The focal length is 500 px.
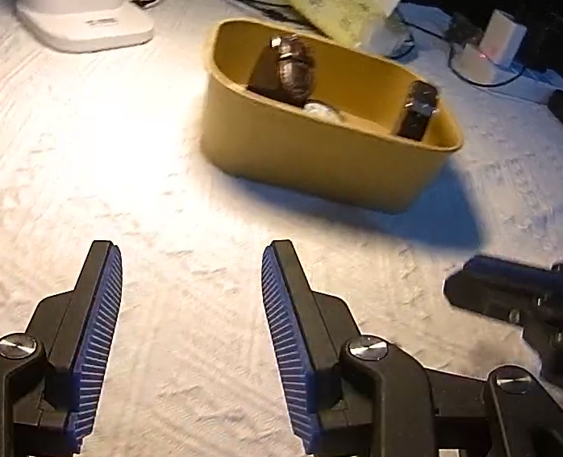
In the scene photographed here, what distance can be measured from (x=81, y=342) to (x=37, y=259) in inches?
5.17

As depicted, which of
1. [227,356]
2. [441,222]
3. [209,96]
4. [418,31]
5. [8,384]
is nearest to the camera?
[8,384]

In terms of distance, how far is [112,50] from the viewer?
342 mm

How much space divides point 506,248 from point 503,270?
0.411 ft

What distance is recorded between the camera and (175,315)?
8.08 inches

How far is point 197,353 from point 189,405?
24 mm

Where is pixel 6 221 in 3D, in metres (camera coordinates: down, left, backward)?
(0.001, 0.123, -0.201)

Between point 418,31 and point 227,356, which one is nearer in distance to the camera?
point 227,356

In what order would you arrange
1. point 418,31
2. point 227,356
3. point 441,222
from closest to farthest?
1. point 227,356
2. point 441,222
3. point 418,31

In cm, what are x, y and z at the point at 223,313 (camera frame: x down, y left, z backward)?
(3.8, 2.4, -21.5)

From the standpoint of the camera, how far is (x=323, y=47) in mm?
341

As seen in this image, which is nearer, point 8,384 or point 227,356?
point 8,384

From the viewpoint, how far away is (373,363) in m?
0.084

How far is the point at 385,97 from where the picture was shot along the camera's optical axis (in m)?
0.365

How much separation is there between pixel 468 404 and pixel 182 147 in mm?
242

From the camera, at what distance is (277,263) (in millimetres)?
113

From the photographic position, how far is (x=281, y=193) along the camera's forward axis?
0.948ft

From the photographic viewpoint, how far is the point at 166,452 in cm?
16.2

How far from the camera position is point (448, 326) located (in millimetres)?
257

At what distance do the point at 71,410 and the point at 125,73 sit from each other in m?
0.300

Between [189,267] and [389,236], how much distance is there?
4.98 inches

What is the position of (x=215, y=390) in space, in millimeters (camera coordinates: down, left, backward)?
(64, 23, -187)
